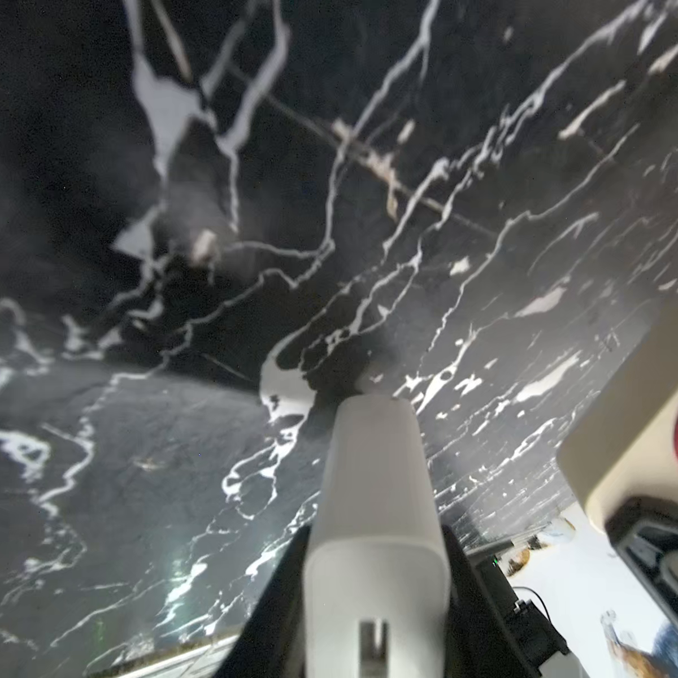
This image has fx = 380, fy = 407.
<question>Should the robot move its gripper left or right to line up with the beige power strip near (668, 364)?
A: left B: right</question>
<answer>B: right</answer>
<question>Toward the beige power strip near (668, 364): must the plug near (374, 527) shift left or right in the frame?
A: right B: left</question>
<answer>A: right</answer>
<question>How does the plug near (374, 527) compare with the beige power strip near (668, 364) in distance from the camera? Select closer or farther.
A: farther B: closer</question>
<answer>B: closer</answer>
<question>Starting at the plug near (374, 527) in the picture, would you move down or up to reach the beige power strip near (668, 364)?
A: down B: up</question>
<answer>B: up</answer>
